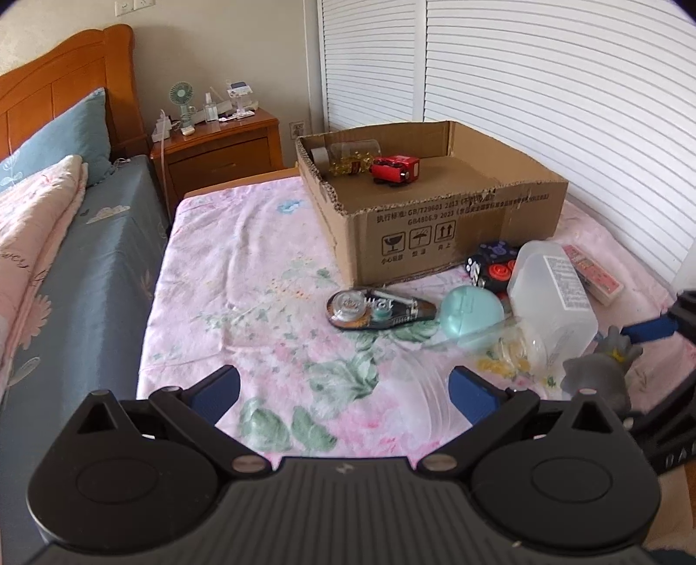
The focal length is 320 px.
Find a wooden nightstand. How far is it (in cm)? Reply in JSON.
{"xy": [225, 151], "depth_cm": 102.8}
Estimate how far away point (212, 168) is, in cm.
104.4
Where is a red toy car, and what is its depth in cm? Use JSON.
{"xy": [397, 169], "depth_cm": 37.9}
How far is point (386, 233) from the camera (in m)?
0.25
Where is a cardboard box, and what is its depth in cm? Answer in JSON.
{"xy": [462, 207], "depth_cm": 25.1}
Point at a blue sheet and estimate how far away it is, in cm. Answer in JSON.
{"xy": [95, 295], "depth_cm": 42.8}
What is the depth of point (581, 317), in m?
0.17
